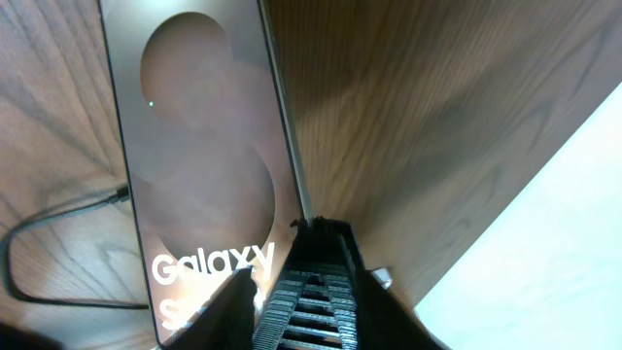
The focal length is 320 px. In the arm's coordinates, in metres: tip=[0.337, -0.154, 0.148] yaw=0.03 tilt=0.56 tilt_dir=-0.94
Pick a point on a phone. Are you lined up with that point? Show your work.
Phone: pixel (219, 190)
Spot straight below the gripper: (279, 195)
Gap right in the picture ~ -0.021 m
Gap up in the picture ~ -0.007 m
Picture right, in the arm's axes = (cos(yaw), sin(yaw)) = (cos(0.03), sin(0.03)) = (1.000, 0.030)
Picture up, in the arm's axes = (-sin(yaw), cos(yaw)) = (-0.030, 1.000)
Move = gap right * picture right + gap up * picture up = -0.021 * (1.000, 0.030) + (-0.007) * (-0.030, 1.000) = (-0.021, -0.008) m
Target = tip + move = (0.337, -0.154) + (-0.021, -0.008) = (0.316, -0.162) m
Distance to move = sqrt((-0.021)**2 + (-0.008)**2) = 0.022 m
Lined up (within 0.02 m)? 0.022 >= 0.02, so no
